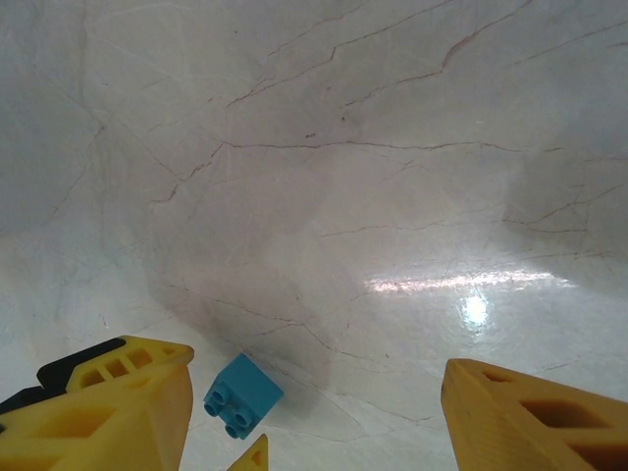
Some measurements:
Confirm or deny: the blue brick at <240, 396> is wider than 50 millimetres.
no
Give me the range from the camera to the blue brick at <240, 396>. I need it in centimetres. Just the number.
19.3
